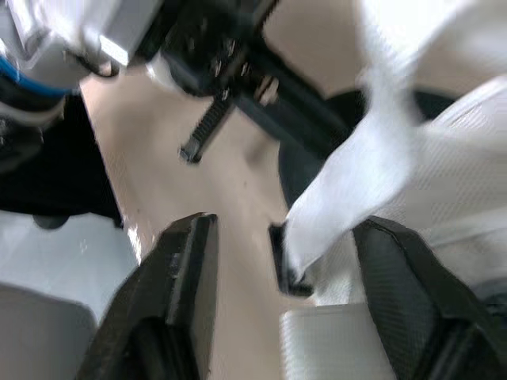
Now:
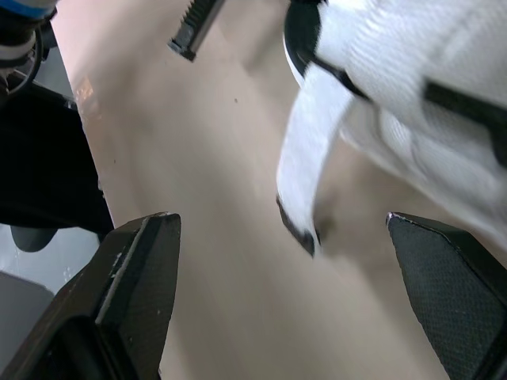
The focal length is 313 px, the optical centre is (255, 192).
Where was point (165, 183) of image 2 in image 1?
hidden
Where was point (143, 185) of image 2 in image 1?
hidden
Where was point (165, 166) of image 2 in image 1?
hidden
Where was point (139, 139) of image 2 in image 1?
[158, 194]
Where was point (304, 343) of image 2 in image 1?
out of view
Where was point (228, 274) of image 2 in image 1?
[235, 332]
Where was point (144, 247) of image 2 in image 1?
on the gripper
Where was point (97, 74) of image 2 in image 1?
[116, 116]
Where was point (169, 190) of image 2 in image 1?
hidden
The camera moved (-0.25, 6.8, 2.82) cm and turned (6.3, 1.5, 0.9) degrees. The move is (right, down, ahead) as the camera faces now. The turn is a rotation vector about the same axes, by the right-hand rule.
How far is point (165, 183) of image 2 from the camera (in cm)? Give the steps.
Same point in image 1: hidden, so can't triangulate
Depth by eye: about 19.7 cm
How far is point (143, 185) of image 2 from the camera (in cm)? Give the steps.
Same point in image 1: hidden, so can't triangulate
Depth by eye: about 20.8 cm
